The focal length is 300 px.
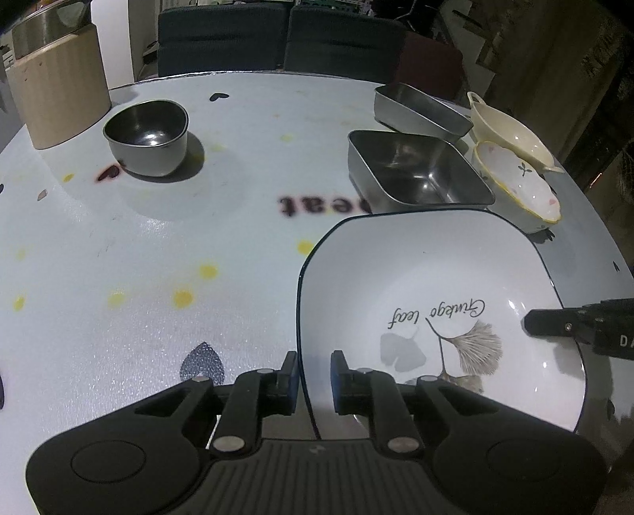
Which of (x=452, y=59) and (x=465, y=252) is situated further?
(x=452, y=59)

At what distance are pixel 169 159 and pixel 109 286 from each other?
0.124 meters

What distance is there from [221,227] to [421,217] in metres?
0.151

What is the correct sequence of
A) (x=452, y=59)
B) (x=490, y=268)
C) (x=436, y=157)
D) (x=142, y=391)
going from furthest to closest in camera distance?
1. (x=452, y=59)
2. (x=436, y=157)
3. (x=490, y=268)
4. (x=142, y=391)

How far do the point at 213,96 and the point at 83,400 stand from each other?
404 millimetres

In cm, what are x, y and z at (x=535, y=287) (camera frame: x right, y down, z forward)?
(15.3, -0.2, 16.5)

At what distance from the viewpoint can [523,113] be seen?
75.34 inches

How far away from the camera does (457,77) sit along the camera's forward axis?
1.489 m

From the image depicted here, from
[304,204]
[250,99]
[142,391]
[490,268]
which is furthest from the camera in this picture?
[250,99]

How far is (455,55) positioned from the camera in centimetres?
131.6

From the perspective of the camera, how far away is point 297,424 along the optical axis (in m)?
0.164

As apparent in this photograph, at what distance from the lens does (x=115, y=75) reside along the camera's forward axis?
118.1 cm

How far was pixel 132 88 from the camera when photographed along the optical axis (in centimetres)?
34.4

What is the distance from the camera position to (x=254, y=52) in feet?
2.026

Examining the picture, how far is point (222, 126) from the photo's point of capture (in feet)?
0.987

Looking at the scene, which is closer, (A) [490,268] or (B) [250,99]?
(A) [490,268]

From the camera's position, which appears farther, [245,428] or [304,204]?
[304,204]

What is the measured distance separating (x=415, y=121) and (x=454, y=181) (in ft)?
0.352

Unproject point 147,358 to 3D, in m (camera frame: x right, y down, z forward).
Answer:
(-0.108, 0.045, 0.166)

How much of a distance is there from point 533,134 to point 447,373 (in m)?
0.527

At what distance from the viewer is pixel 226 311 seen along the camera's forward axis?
192mm

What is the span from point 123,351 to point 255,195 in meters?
0.169

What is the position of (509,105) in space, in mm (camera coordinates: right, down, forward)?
(1915, -1821, 2029)
